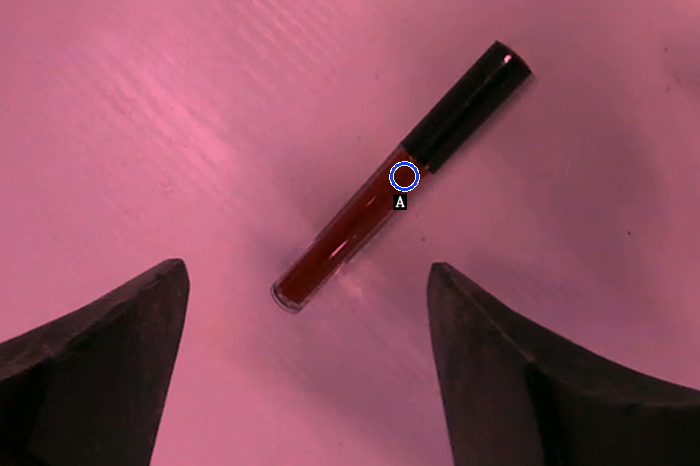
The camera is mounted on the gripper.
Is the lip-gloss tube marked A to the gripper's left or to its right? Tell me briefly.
Easy: right.
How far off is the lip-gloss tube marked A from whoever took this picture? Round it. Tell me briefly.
Close to 7 inches.
